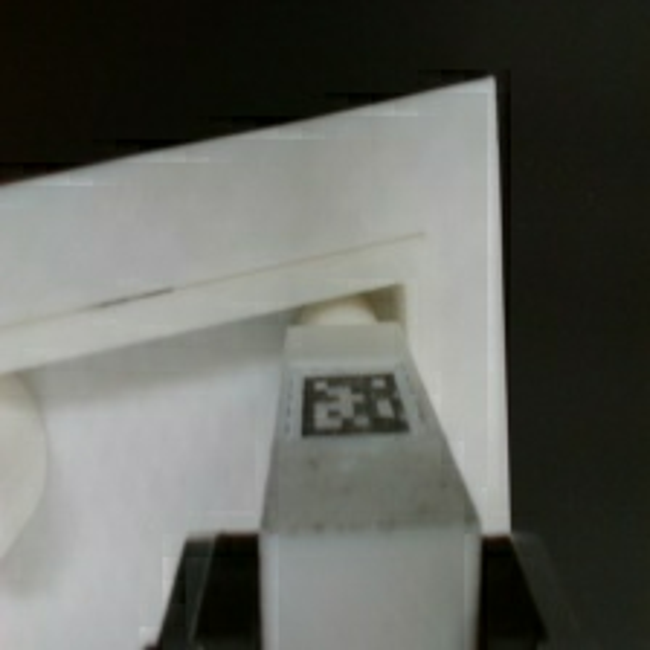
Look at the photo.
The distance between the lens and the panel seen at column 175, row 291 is 4.9 inches.
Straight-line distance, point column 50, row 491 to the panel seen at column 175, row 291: 2.8 inches.
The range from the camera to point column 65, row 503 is 6.1 inches.
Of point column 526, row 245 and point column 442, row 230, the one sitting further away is point column 526, row 245.
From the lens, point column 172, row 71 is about 5.6 inches away.
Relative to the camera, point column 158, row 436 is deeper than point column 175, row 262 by 1.2 inches.
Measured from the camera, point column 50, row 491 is 6.1 inches away.
